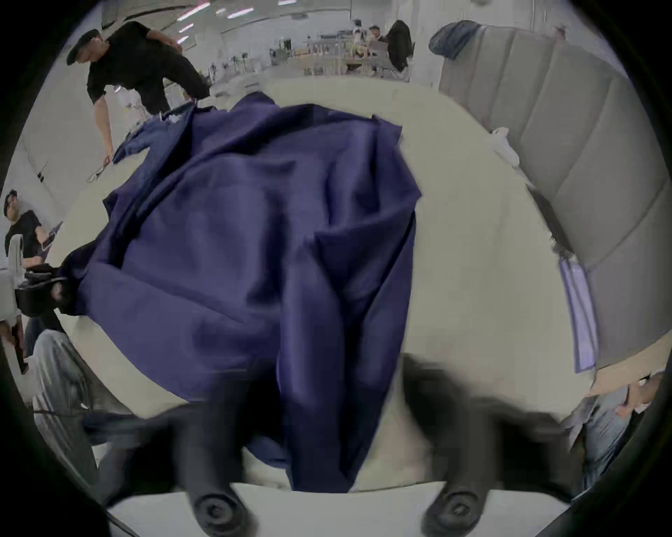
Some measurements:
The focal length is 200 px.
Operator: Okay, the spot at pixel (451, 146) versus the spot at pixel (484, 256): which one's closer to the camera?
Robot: The spot at pixel (484, 256)
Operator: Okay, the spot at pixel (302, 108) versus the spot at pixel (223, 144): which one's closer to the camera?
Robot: The spot at pixel (223, 144)
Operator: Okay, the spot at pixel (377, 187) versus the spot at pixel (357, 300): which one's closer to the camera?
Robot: The spot at pixel (357, 300)
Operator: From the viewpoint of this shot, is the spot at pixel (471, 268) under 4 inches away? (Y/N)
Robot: N
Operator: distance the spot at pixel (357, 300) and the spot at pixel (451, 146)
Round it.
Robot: 14 inches
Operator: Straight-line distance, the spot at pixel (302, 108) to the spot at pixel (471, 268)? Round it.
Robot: 12 inches
